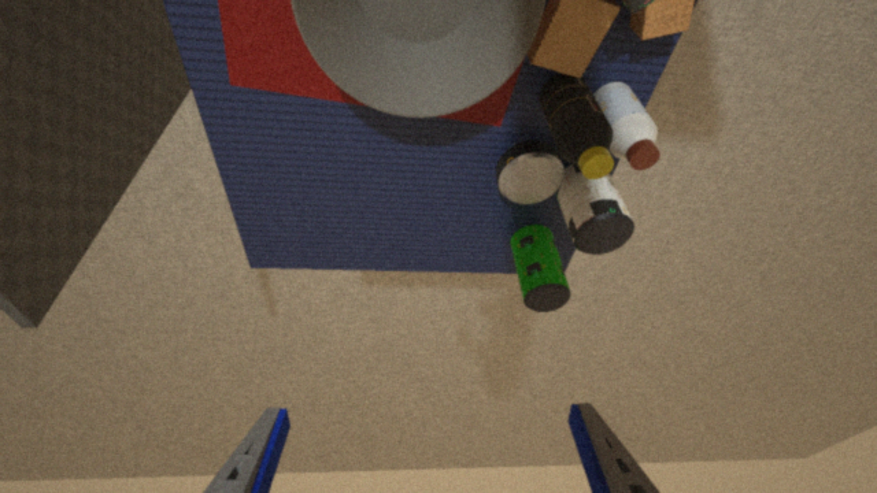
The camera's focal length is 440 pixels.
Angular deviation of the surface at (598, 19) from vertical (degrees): 90
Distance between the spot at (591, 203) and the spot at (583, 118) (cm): 13.3
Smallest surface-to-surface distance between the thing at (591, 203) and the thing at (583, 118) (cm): 7.6
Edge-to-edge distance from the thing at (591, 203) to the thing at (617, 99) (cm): 5.7
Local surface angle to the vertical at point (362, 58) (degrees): 35
